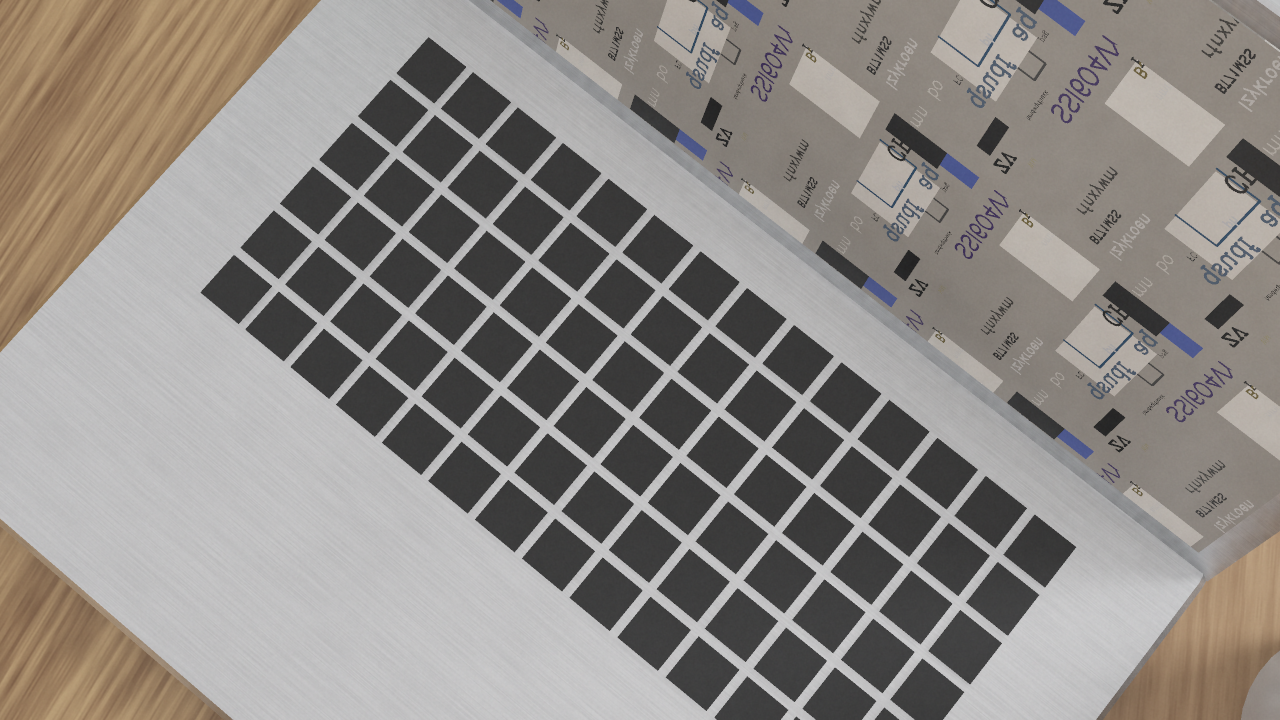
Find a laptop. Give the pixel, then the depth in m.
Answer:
(677, 361), 0.607 m

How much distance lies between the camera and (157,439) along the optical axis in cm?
60.1

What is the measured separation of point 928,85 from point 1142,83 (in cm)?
6.8

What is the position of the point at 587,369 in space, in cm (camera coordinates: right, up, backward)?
(-1.6, -0.3, -60.5)

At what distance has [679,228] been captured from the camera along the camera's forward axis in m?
0.616

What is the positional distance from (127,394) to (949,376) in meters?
0.258

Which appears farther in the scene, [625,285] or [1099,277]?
[625,285]

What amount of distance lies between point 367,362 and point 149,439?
7.2 centimetres

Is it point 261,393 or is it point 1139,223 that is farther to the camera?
point 261,393

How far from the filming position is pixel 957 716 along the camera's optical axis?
22.98 inches

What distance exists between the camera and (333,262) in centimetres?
61.2

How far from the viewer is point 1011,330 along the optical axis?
0.566 m

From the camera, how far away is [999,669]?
0.587 m

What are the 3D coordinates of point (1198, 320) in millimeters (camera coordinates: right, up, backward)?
(148, 10, -509)

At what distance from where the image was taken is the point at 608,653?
0.587 metres

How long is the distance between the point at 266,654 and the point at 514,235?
15.1cm

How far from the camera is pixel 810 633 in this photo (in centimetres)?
58.8
